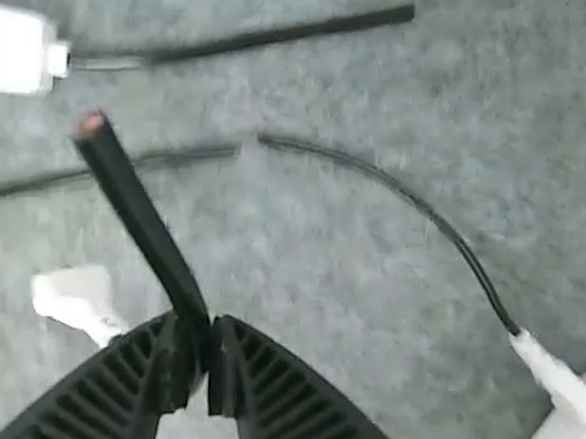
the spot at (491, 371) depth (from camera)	264 millimeters.
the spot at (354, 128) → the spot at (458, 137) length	39 millimeters.
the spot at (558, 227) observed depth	260 millimeters.
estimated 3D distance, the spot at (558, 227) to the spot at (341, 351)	96 millimeters.
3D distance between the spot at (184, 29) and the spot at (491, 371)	181 millimeters.
